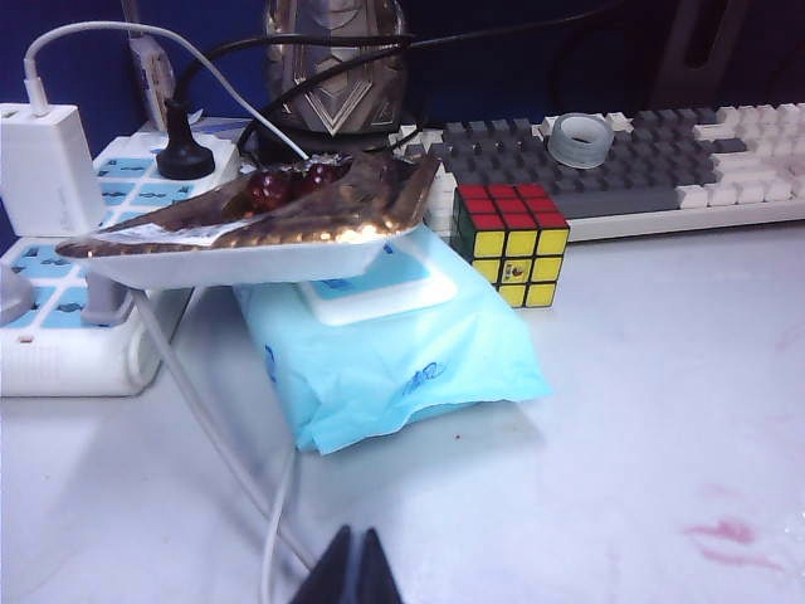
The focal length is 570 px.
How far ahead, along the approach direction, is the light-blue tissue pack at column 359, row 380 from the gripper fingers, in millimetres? 130
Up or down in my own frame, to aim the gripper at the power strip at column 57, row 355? down
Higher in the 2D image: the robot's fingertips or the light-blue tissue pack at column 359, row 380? the light-blue tissue pack at column 359, row 380
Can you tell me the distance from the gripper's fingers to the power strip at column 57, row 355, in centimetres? 23.5
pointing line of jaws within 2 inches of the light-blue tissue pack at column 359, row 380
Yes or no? no
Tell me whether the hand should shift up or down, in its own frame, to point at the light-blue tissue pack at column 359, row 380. down
